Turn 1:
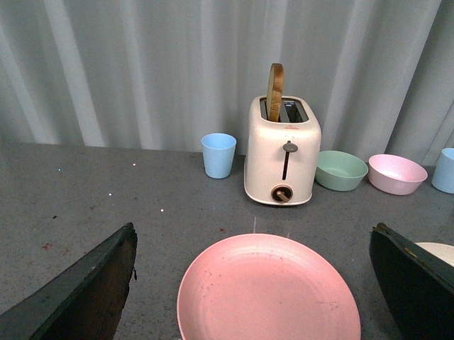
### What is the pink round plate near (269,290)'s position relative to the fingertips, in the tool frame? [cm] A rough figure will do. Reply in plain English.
5 centimeters to the right, 27 centimeters down and 18 centimeters forward.

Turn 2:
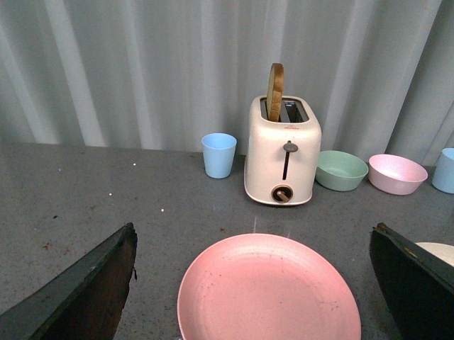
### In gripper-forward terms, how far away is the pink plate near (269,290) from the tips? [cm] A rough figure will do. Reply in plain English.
Around 18 centimeters forward.

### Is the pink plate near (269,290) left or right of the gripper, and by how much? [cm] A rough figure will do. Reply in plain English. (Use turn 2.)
Estimate: 5 centimeters to the right.

